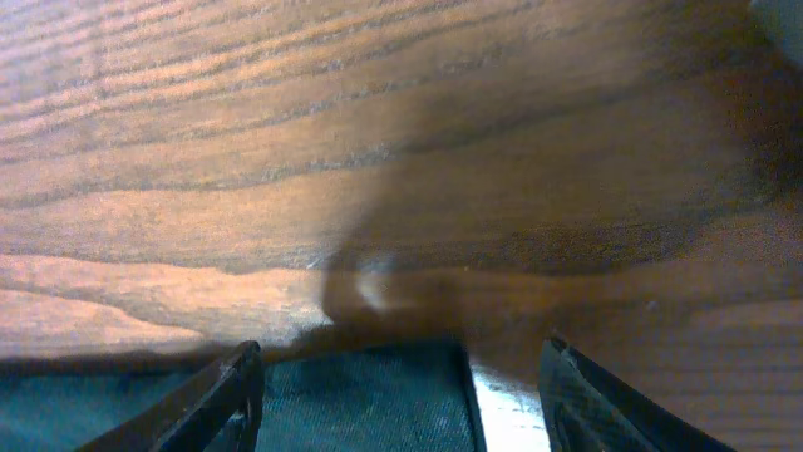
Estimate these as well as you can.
Camera view: the grey garment @ <782, 26> left or right of the gripper? Reply in plain English.
My answer: right.
Vertically, in the gripper's view, how far is the grey garment @ <782, 26> from the jaws' center line? Round it. Reply in plain English.
Target offset 3 inches up.
which way in the cam pic up or down so the jaws face the black fabric @ <380, 399>
Reply in plain English.
The gripper should go down.
would 0.73 inches of forward travel leave the gripper short of the black fabric @ <380, 399>
Return a boolean.
False
